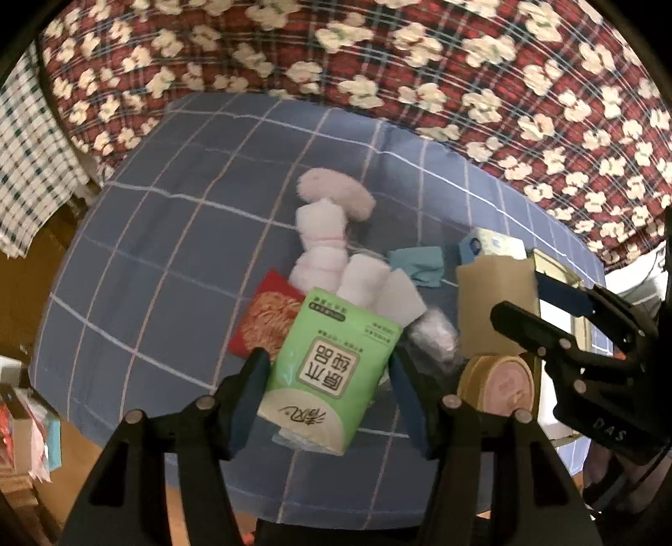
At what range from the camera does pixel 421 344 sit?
24.4 cm

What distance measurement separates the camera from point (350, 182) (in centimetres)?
23.5

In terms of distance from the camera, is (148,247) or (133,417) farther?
(148,247)

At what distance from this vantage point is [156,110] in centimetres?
38.2

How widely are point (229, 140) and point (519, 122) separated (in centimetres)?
46.8

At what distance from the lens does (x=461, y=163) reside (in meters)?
0.385

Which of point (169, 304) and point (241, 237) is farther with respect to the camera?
point (241, 237)

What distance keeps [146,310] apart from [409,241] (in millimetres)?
308

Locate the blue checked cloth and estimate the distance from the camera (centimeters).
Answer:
[168,235], 24.4 centimeters

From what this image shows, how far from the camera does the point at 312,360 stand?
0.108m

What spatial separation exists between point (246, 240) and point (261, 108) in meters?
0.266

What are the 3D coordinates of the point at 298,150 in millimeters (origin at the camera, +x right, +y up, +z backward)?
(-42, 190, -320)

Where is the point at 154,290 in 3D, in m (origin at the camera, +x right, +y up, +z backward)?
(-0.181, -0.003, -0.222)

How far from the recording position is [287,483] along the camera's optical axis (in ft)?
0.612

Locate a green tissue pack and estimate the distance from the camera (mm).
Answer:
[332,370], 106 mm

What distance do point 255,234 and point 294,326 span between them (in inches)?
7.02

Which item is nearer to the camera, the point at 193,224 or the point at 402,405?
the point at 402,405

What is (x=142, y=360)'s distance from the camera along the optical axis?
0.196m

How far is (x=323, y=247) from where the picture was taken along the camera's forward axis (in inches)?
8.75
